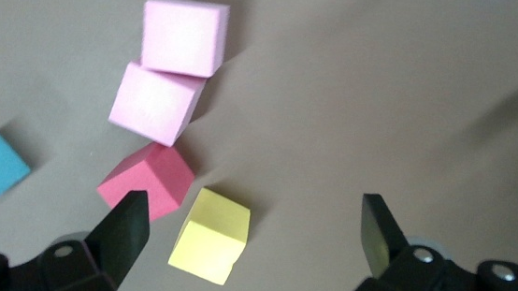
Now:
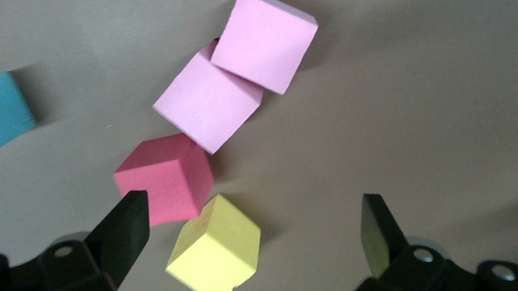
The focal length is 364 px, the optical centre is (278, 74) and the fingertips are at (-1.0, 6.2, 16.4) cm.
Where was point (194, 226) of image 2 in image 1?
[186, 221]
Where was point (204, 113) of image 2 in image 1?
[151, 113]
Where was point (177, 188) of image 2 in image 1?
[152, 186]
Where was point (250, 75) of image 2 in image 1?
[177, 68]
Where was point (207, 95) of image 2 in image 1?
[148, 96]
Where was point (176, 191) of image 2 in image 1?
[152, 189]
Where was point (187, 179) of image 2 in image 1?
[159, 176]
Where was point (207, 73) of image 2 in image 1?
[142, 77]
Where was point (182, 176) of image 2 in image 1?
[153, 174]
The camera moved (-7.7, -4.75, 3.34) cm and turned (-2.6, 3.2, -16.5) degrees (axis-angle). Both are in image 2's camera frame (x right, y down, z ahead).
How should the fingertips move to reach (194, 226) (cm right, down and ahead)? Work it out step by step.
Match in image 1: (186, 221)
Lens distortion: small
With the camera's turn undone = (186, 221) rotated by (2.6, -3.2, 16.5) degrees = (130, 170)
Shift in x = 130 - 194 = -64 px
Pixels from centre = 130 - 278 = -148 px
Depth = (focal length * move right - pixels from centre * move ahead) / shift = (364 * (-7.7) - (-148) * 3.34) / (-64) = (-2802.8 - (-494.32)) / (-64) = -2308.48 / (-64) = 36.1 cm
Right of the camera = (x - centre x) * depth / focal length = (194 - 278) * 36.1 / 364 = -8.3 cm
Down from the camera = (y - centre y) * depth / focal length = (226 - 74) * 36.1 / 364 = 15.1 cm
From the fingertips = (right, down, depth) - fingertips = (-8.3, 15.1, 36.1) - (-1.0, 6.2, 16.4) = (-7.3, 8.9, 19.7) cm
Between the fingers? no
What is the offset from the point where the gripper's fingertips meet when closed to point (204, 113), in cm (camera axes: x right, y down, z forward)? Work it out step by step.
Match in image 1: (151, 113)
Lens distortion: small
With the camera's turn undone = (151, 113) rotated by (2.6, -3.2, 16.5) degrees = (125, 56)
Shift in x = 125 - 204 = -79 px
Pixels from centre = 125 - 278 = -153 px
Depth = (focal length * move right - pixels from centre * move ahead) / shift = (364 * (-7.7) - (-153) * 3.34) / (-79) = (-2802.8 - (-511.02)) / (-79) = -2291.78 / (-79) = 29.0 cm
Right of the camera = (x - centre x) * depth / focal length = (204 - 278) * 29.0 / 364 = -5.9 cm
Down from the camera = (y - centre y) * depth / focal length = (113 - 74) * 29.0 / 364 = 3.1 cm
From the fingertips = (right, down, depth) - fingertips = (-5.9, 3.1, 29.0) - (-1.0, 6.2, 16.4) = (-4.9, -3.1, 12.6) cm
Between the fingers? no
